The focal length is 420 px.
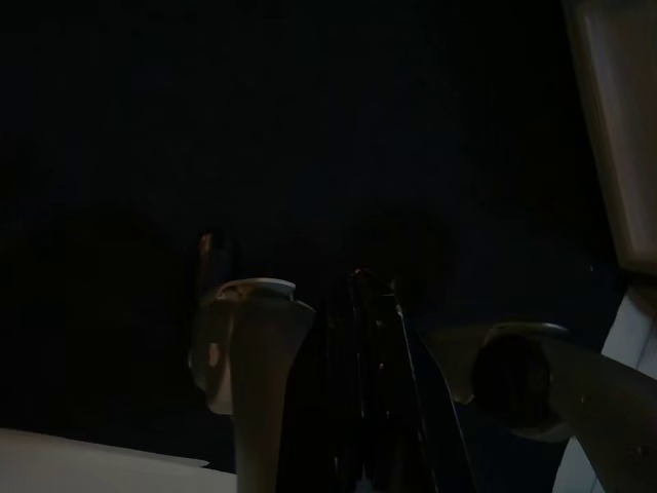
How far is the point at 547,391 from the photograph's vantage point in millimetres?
324

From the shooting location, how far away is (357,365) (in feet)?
0.245

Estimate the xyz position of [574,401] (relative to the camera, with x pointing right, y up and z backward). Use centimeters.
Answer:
(17.5, -11.2, -30.1)

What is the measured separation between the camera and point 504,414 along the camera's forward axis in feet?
1.055

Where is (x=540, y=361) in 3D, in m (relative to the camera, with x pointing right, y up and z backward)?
(0.170, -0.094, -0.340)

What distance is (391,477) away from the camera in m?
0.064

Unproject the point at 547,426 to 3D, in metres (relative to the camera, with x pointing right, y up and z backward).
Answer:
(0.159, -0.133, -0.307)

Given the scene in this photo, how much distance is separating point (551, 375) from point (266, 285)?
23.5 centimetres

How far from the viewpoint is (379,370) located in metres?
0.074

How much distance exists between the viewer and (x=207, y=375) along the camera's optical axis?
0.938ft

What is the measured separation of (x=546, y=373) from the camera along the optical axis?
334mm

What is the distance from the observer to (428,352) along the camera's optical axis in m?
0.080

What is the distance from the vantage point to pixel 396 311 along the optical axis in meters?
0.087
